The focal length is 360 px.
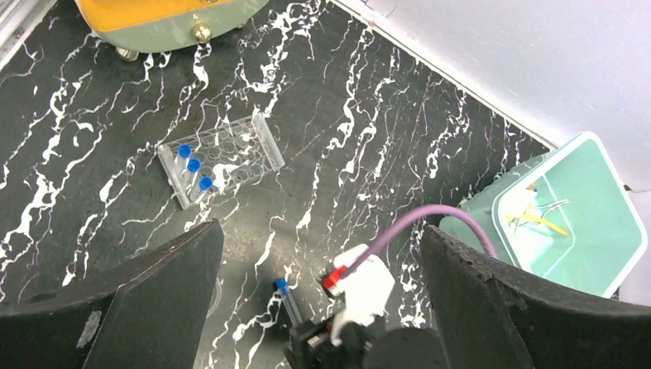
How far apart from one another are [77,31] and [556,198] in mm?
790

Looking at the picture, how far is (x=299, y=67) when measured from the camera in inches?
21.14

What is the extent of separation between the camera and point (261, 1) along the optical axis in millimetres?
440

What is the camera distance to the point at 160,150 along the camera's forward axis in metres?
0.413

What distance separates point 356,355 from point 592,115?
676mm

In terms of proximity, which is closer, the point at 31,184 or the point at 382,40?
the point at 31,184

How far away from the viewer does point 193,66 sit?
469 mm

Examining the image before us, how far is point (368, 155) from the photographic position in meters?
0.558

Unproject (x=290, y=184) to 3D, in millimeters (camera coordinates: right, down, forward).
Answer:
(-48, 1, 495)

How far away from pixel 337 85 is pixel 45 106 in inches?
14.86

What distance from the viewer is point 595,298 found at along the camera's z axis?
0.238 ft

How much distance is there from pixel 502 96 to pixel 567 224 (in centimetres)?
27.1

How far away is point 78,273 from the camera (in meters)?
0.375

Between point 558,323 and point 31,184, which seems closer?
point 558,323

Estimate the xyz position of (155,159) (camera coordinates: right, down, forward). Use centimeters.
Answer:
(-20.4, -3.0, 42.9)

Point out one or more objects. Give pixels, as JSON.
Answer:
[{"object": "clear rack", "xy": [219, 158]}]

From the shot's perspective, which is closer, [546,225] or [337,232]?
[337,232]

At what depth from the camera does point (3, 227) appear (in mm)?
357
